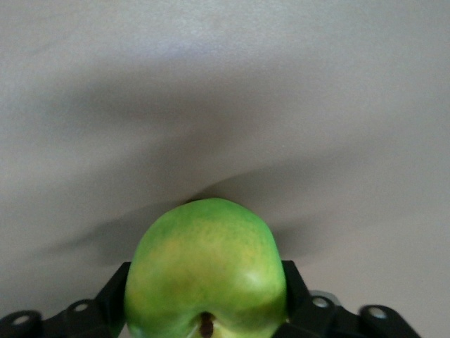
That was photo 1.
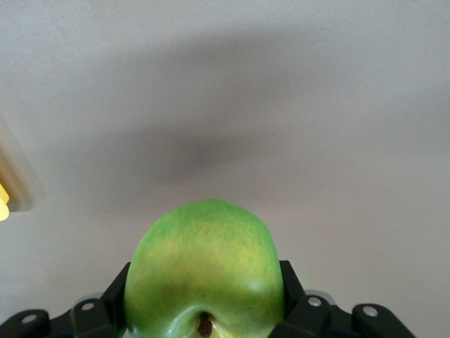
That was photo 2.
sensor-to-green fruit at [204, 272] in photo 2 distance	11.0 cm
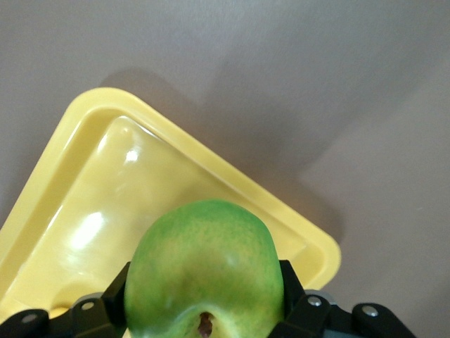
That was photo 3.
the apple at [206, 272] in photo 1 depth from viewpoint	10.7 cm
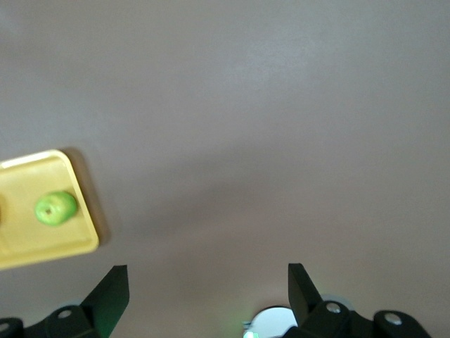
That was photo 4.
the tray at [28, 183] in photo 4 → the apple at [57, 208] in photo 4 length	13.5 cm
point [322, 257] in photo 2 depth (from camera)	47.0 cm
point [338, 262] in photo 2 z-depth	47.2 cm
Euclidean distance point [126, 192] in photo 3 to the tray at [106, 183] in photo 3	1.9 cm
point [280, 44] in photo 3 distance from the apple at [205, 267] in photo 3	17.1 cm
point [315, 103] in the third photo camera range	22.2 cm
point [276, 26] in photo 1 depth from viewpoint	12.6 cm
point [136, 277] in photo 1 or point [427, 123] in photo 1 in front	point [136, 277] in photo 1
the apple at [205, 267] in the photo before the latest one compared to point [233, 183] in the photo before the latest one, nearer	the apple at [205, 267] in the photo before the latest one
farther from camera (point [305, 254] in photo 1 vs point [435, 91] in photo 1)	point [305, 254] in photo 1
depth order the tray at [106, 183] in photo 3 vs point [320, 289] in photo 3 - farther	point [320, 289] in photo 3
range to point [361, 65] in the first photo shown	13.6 cm
